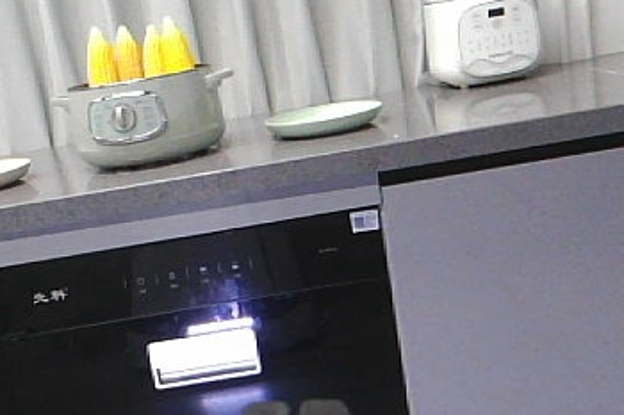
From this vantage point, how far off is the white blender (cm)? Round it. 161 cm
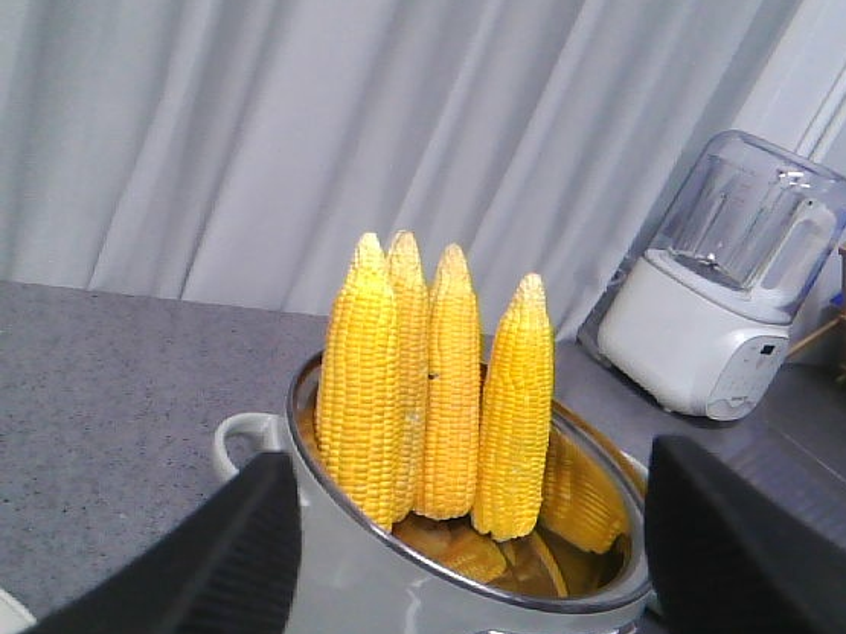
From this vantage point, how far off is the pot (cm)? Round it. 35 cm
